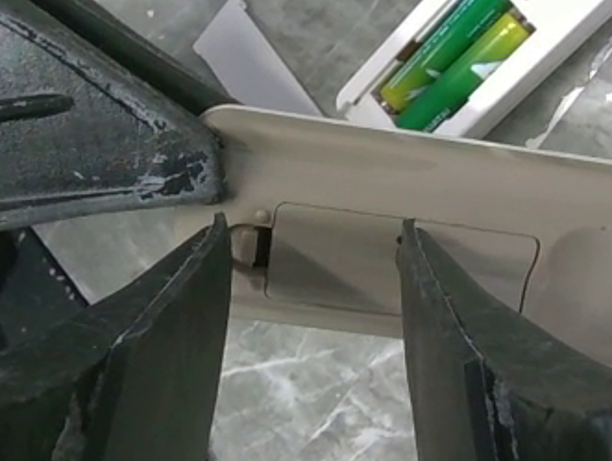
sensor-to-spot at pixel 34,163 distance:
15.4 cm.
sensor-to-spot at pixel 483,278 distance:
16.1 cm.
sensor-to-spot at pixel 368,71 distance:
20.2 cm.
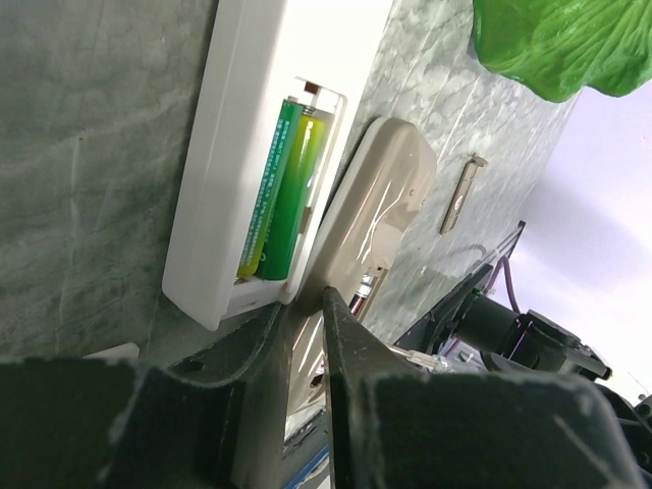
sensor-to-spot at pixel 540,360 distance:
40.6 cm.
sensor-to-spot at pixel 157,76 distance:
8.0 cm.
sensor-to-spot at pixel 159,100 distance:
8.2 cm.
